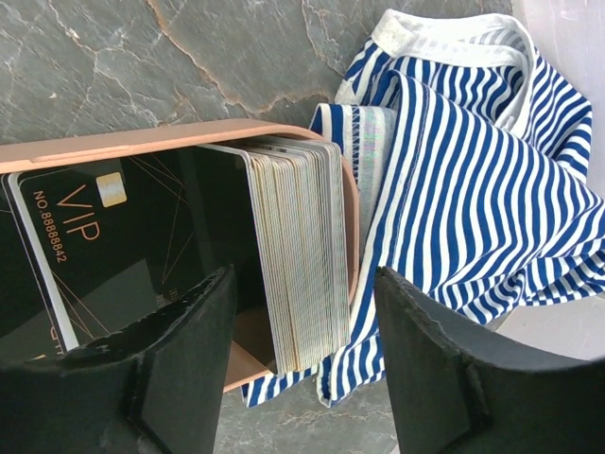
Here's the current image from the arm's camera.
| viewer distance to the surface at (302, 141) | 5.8 inches |
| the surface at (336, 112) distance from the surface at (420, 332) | 4.1 inches |
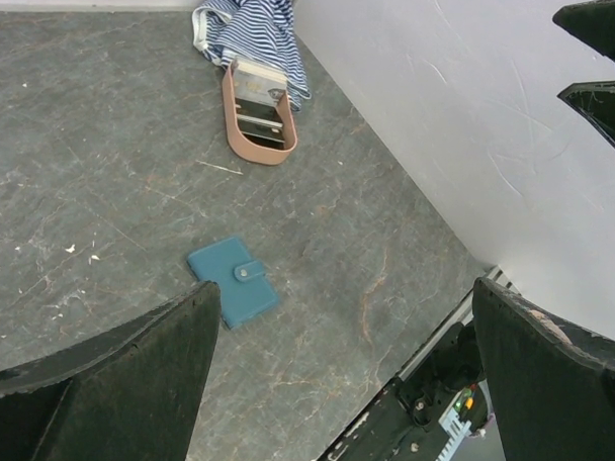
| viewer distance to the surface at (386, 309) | 26.2 inches |
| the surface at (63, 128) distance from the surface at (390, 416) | 21.9 inches |
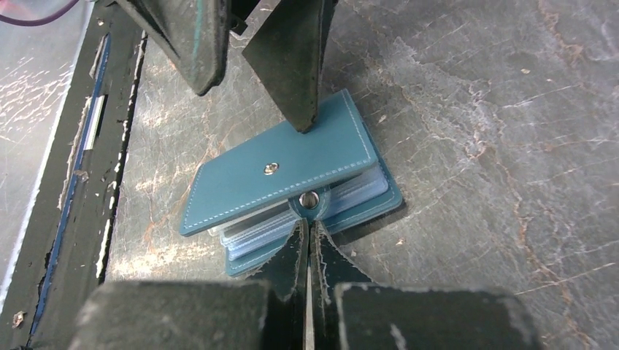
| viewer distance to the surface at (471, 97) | 6.5 inches |
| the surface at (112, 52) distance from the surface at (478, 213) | 15.2 inches |
